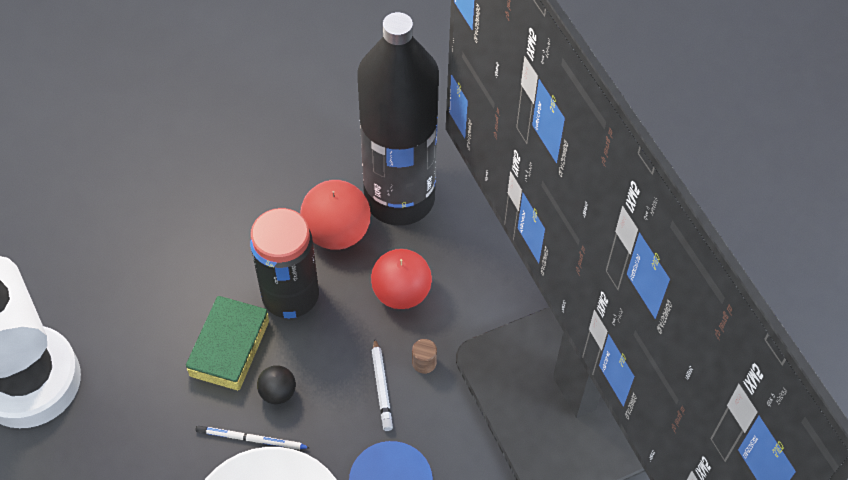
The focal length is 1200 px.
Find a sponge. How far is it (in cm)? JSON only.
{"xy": [227, 343], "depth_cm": 134.2}
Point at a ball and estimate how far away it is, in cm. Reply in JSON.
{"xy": [276, 384], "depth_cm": 130.1}
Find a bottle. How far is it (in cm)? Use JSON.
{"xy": [398, 124], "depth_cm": 129.1}
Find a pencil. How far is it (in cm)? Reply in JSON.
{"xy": [382, 387], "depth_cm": 133.4}
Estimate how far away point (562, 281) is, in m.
1.17
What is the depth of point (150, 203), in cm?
147.4
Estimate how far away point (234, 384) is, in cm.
132.7
